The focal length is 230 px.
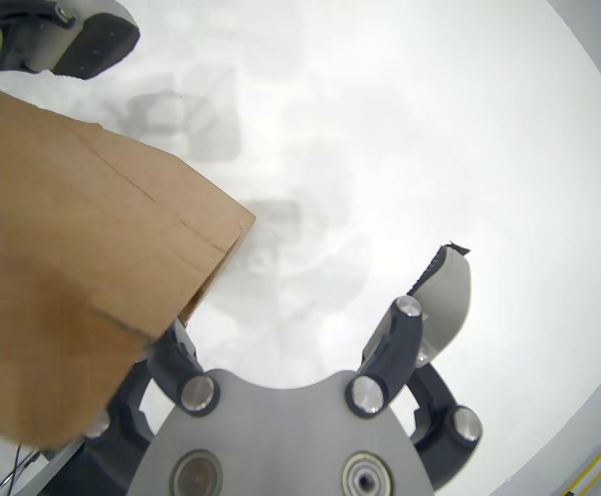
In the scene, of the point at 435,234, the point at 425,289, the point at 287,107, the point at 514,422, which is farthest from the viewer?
the point at 514,422

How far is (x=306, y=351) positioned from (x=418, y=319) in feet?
0.57

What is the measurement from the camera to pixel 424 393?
3.09 inches

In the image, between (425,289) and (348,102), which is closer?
(425,289)

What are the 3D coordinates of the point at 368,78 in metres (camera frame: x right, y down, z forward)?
(0.066, -0.134, 0.171)

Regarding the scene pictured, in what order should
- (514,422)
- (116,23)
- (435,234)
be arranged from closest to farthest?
(116,23) < (435,234) < (514,422)

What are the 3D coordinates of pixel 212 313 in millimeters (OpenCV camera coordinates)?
(-70, 65, 214)

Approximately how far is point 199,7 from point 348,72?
0.403ft

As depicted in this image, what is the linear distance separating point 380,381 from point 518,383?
1.117 feet

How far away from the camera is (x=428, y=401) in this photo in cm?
7.6

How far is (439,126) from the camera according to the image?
0.18 metres

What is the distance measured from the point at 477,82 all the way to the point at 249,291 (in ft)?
0.90

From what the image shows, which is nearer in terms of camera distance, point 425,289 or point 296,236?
point 425,289

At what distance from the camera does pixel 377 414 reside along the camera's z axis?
5.3cm

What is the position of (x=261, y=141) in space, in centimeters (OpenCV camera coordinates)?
(-2.1, -8.4, 18.1)

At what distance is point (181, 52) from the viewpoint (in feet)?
0.54

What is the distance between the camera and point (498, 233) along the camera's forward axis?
203mm

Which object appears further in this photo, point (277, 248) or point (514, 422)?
point (514, 422)

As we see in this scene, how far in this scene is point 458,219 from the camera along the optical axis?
0.655 feet

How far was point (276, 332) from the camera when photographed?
22.0 centimetres

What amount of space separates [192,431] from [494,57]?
1.019 feet

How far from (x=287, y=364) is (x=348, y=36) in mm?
295

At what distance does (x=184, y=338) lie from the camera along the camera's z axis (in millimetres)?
85
